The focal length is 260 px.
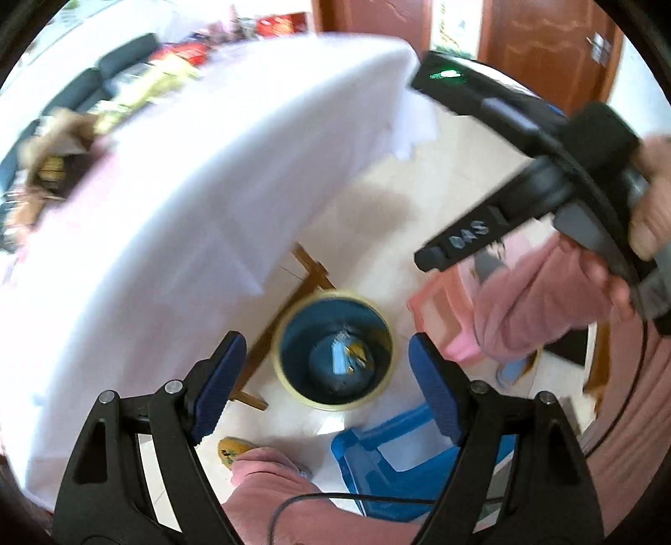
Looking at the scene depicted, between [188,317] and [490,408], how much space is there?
16.7 cm

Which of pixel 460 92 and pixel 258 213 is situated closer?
pixel 460 92

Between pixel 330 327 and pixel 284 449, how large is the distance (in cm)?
41.4

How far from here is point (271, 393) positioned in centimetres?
70.9

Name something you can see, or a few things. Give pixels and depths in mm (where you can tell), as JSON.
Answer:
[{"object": "white tablecloth", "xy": [201, 176]}, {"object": "yellow wrapper", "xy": [357, 349], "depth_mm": 675}, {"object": "blue face mask", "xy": [337, 360], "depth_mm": 664}, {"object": "pink stool", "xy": [440, 310]}]

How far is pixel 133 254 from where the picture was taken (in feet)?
0.338

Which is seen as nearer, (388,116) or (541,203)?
(541,203)

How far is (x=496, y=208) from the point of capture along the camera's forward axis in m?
0.112

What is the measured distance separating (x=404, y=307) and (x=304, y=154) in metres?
0.733

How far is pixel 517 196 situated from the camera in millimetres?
99

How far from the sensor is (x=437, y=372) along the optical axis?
0.086 m

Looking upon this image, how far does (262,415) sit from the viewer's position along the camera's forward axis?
2.209ft

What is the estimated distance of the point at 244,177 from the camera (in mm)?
137

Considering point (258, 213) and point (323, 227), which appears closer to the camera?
point (258, 213)

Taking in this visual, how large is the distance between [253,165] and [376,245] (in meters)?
0.844

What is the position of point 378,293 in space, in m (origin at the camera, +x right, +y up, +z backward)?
(0.157, -0.096, -0.858)

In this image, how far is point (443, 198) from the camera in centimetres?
103.8

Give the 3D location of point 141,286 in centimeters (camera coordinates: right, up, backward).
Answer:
(-10.1, -1.1, -10.9)
